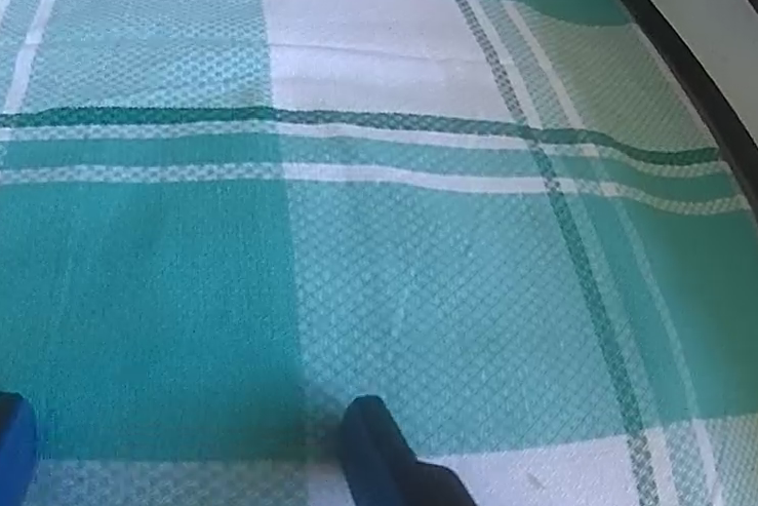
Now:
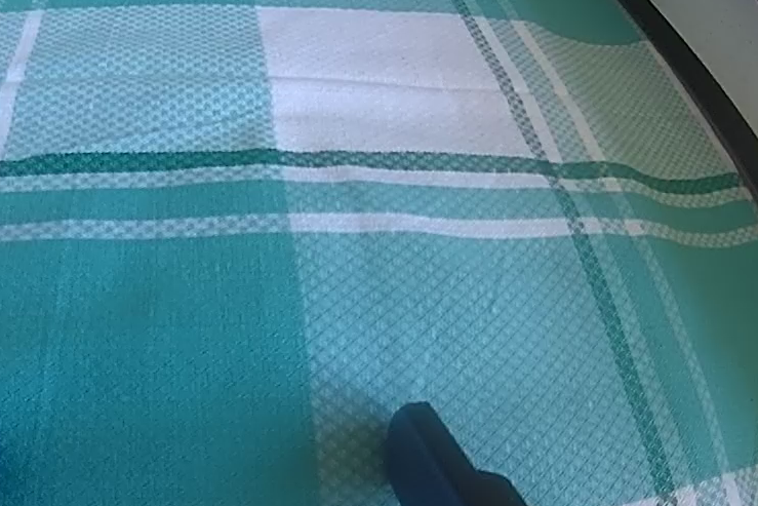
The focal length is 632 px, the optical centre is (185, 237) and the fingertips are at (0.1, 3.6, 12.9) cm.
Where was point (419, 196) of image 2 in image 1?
[403, 152]
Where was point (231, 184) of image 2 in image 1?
[230, 136]
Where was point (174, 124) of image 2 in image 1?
[180, 83]
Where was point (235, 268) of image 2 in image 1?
[231, 209]
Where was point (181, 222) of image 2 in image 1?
[183, 168]
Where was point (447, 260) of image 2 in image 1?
[427, 209]
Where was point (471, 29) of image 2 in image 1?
[461, 6]
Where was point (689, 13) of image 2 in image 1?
out of view
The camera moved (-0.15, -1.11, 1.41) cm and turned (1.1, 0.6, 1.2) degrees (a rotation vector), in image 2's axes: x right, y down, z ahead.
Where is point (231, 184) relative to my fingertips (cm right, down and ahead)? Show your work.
Match in image 1: (230, 136)
Lens distortion: small
Corrected for the turn = (230, 136) rotated by (-1.1, -0.6, -1.2) degrees = (221, 148)
Shift in y = 148 - 184 = -36 px
Pixels from centre = 148 - 237 = -89 px
Depth = (focal length × move down - pixels from centre × move ahead) / shift = (632 × (-1.11) - (-89) × 1.41) / (-36) = (-701.52 - (-125.49)) / (-36) = -576.03 / (-36) = 16.0 cm
Right of the camera = (x - centre x) × depth / focal length = (231 - 185) × 16.0 / 632 = 1.2 cm
Down from the camera = (y - centre y) × depth / focal length = (184 - 237) × 16.0 / 632 = -1.3 cm
From the fingertips = (right, down, depth) - fingertips = (1.2, -1.3, 16.0) - (0.1, 3.6, 12.9) = (1.1, -4.9, 3.1) cm
Between the fingers? no
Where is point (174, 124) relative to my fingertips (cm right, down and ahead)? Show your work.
Match in image 1: (180, 83)
Lens distortion: small
Corrected for the turn = (180, 83) rotated by (-1.1, -0.6, -1.2) degrees = (170, 96)
Shift in y = 96 - 124 = -28 px
Pixels from centre = 96 - 237 = -141 px
Depth = (focal length × move down - pixels from centre × move ahead) / shift = (632 × (-1.11) - (-141) × 1.41) / (-28) = (-701.52 - (-198.81)) / (-28) = -502.71 / (-28) = 18.0 cm
Right of the camera = (x - centre x) × depth / focal length = (174 - 185) × 18.0 / 632 = -0.3 cm
Down from the camera = (y - centre y) × depth / focal length = (124 - 237) × 18.0 / 632 = -3.2 cm
From the fingertips = (right, down, depth) - fingertips = (-0.3, -3.2, 18.0) - (0.1, 3.6, 12.9) = (-0.4, -6.8, 5.1) cm
Between the fingers? no
